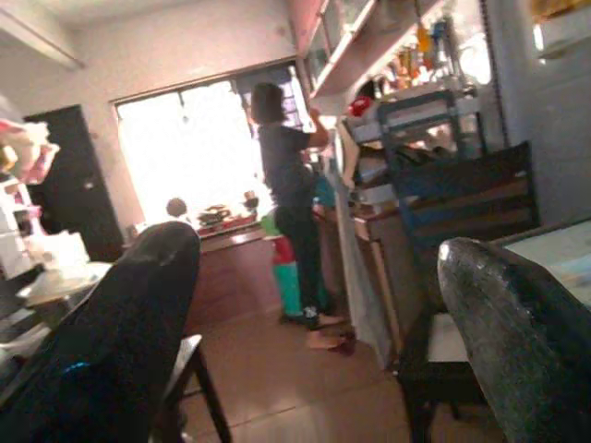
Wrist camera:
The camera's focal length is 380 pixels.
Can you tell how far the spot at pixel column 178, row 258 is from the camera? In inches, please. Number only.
3.3
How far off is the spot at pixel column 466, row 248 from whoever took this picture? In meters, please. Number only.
0.093
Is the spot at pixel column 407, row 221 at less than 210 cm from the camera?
yes
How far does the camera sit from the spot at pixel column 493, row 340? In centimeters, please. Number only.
7.9
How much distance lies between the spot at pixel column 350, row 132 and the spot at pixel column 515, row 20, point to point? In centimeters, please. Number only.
58.1
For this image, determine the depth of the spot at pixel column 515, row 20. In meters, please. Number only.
1.102
